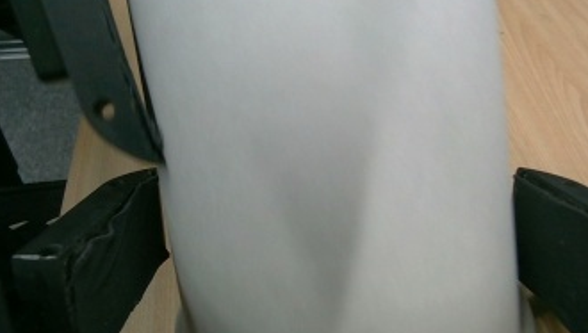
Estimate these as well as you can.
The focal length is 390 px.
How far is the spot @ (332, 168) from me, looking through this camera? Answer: Around 52 millimetres
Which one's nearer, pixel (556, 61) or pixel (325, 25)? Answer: Pixel (325, 25)
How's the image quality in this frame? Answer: It's a bit soft and grainy, with little detail on the close-up surface in the middle.
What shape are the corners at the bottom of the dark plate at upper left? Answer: Rounded
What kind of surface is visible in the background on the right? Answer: It's a light surface with a wood-grain look.
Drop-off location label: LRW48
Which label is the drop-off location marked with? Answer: LRW48
